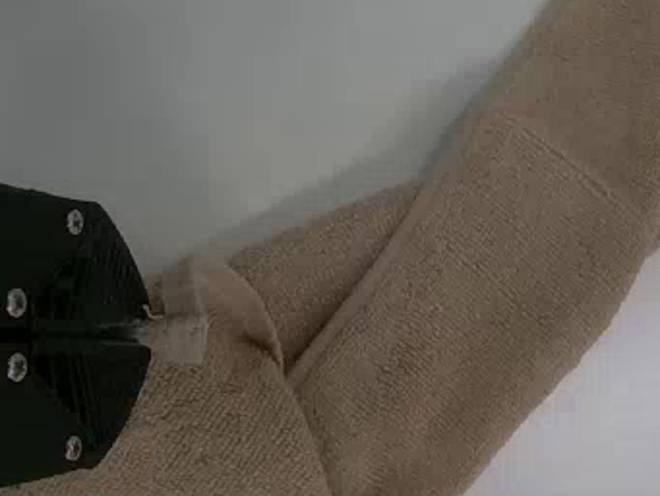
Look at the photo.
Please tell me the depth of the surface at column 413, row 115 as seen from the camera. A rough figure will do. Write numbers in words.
Thirty centimetres
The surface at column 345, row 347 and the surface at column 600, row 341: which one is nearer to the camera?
The surface at column 345, row 347
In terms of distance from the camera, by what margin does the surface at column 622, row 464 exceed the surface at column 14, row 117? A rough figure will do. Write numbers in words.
Eleven centimetres
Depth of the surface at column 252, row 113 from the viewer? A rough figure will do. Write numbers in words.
Twenty-eight centimetres
